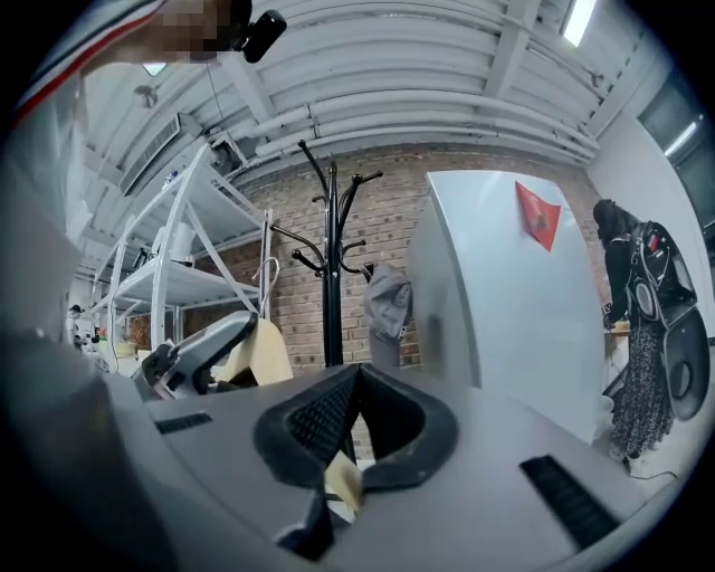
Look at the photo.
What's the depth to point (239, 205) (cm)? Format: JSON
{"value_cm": 119.4}
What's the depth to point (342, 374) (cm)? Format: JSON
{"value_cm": 9.1}
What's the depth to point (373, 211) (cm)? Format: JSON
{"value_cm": 106.8}
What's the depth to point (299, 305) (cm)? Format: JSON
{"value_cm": 100.1}
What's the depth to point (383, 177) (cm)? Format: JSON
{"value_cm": 112.2}
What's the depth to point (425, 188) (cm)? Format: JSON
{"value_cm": 106.2}
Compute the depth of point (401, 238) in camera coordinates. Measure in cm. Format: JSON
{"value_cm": 100.5}
